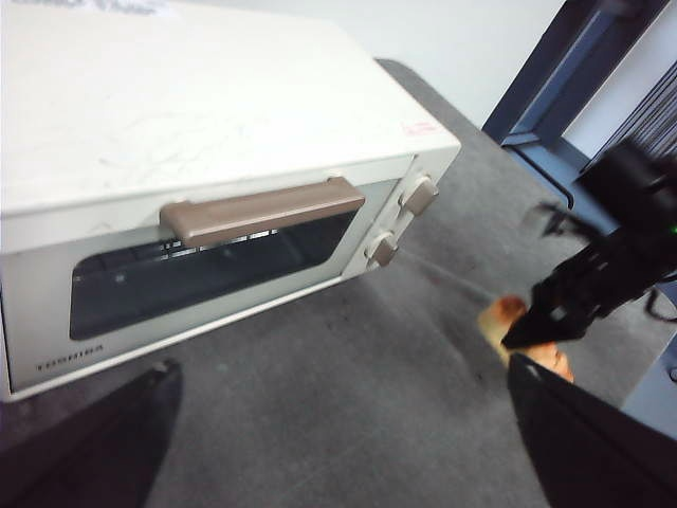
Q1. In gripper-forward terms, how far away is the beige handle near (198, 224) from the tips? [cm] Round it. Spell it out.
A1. Fourteen centimetres

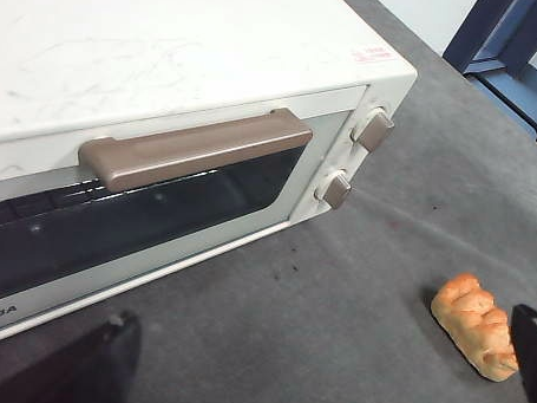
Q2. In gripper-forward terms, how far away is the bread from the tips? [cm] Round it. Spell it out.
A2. Thirty-four centimetres

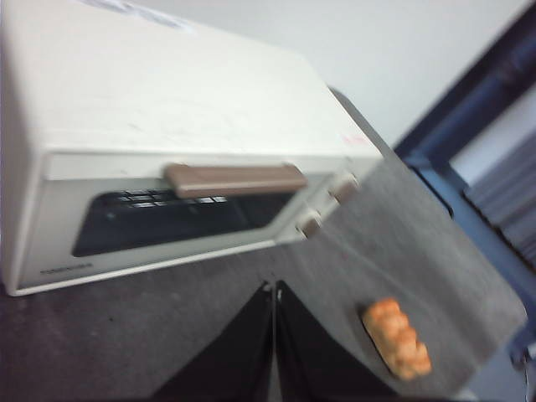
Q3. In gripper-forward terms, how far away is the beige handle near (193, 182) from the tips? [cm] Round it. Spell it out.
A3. Fifteen centimetres

